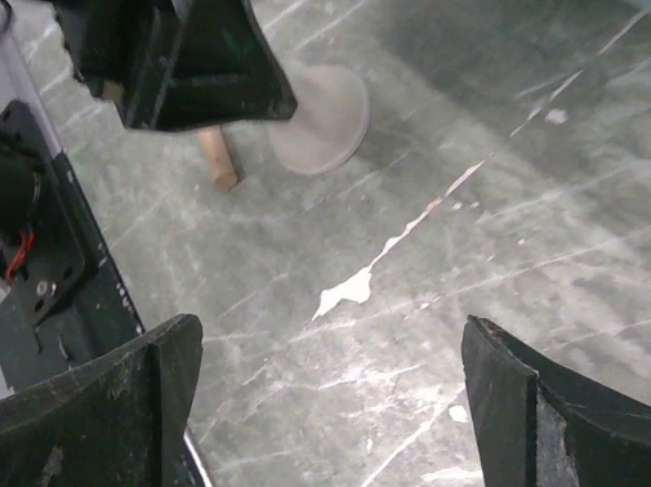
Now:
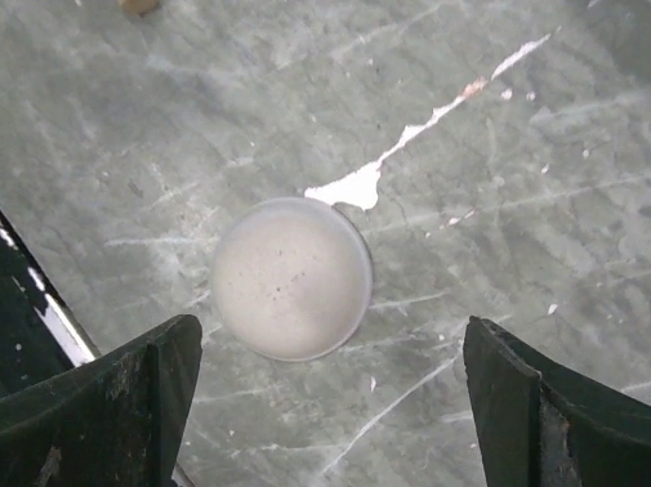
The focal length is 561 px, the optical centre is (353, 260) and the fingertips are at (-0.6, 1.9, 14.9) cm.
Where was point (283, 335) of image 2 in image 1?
[305, 404]
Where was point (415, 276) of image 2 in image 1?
[398, 352]
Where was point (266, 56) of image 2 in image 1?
[298, 203]
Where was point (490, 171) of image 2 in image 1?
[449, 264]
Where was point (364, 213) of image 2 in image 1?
[360, 305]
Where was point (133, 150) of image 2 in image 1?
[218, 275]
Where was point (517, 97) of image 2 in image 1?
[465, 206]
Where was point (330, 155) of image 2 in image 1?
[337, 265]
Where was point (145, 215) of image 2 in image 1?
[222, 319]
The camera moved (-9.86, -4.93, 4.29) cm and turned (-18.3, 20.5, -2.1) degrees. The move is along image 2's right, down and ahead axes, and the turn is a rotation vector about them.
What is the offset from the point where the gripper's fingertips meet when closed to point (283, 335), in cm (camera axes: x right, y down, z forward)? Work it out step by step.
Match in image 1: (305, 404)
Lens distortion: small
With the camera's turn undone = (305, 404) rotated by (18.3, -20.5, 2.1) degrees = (88, 219)
Shift in x = 88 - 283 = -195 px
Pixels from centre = 88 - 353 = -265 px
Depth = (focal length * move right - pixels from centre * move ahead) / shift = (561 * (-9.86) - (-265) * 4.29) / (-195) = (-5531.46 - (-1136.85)) / (-195) = -4394.61 / (-195) = 22.5 cm
Right of the camera = (x - centre x) * depth / focal length = (283 - 353) * 22.5 / 561 = -2.8 cm
Down from the camera = (y - centre y) * depth / focal length = (335 - 260) * 22.5 / 561 = 3.0 cm
Offset = (right, down, depth) - fingertips = (-2.8, 3.0, 22.5) - (-0.6, 1.9, 14.9) = (-2.2, 1.1, 7.6) cm
If I closed now, would that point be between the fingertips? no
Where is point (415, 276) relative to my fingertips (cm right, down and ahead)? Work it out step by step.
Match in image 1: (398, 352)
Lens distortion: small
With the camera's turn undone = (398, 352) rotated by (18.3, -20.5, 2.1) degrees = (191, 167)
Shift in x = 191 - 415 = -224 px
Pixels from centre = 191 - 353 = -162 px
Depth = (focal length * move right - pixels from centre * move ahead) / shift = (561 * (-9.86) - (-162) * 4.29) / (-224) = (-5531.46 - (-694.98)) / (-224) = -4836.48 / (-224) = 21.6 cm
Right of the camera = (x - centre x) * depth / focal length = (415 - 353) * 21.6 / 561 = 2.4 cm
Down from the camera = (y - centre y) * depth / focal length = (276 - 260) * 21.6 / 561 = 0.6 cm
Offset = (right, down, depth) - fingertips = (2.4, 0.6, 21.6) - (-0.6, 1.9, 14.9) = (3.0, -1.3, 6.7) cm
If I closed now, would that point be between the fingertips? no
